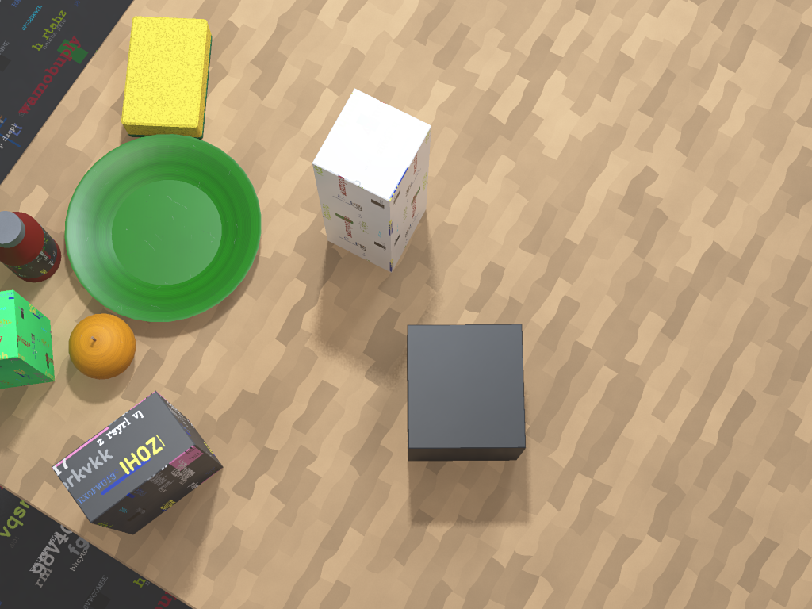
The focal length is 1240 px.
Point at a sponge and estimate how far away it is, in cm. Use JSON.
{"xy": [166, 77], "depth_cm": 118.8}
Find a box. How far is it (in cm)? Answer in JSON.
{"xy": [373, 179], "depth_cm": 97.6}
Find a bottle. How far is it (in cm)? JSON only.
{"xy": [27, 247], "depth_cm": 110.4}
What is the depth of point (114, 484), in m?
0.971
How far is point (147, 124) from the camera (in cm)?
117.8
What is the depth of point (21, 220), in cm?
109.8
